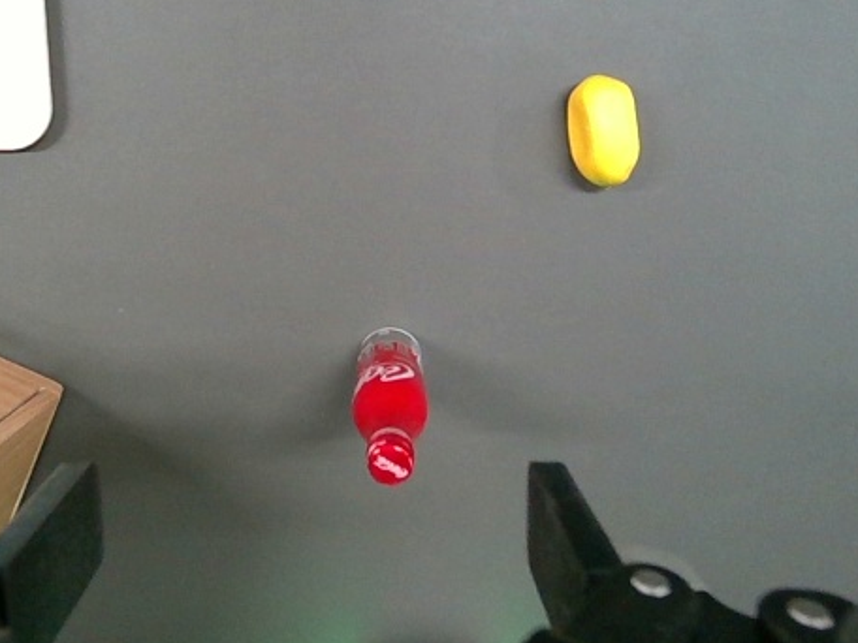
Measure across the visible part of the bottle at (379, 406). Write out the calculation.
True size ≈ 4.8 cm
Edges: (352, 406), (426, 406)
Size in the image = 426 − 352 = 74 px
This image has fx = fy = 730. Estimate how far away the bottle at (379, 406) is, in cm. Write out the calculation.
Distance = focal length × true size / size in the image = 730 × 4.8 / 74 = 47.4 cm
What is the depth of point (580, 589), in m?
0.102
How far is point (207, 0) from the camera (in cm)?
56.1
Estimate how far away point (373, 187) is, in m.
0.583
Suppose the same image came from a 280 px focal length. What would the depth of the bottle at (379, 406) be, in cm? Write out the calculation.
Distance = focal length × true size / size in the image = 280 × 4.8 / 74 = 18.2 cm
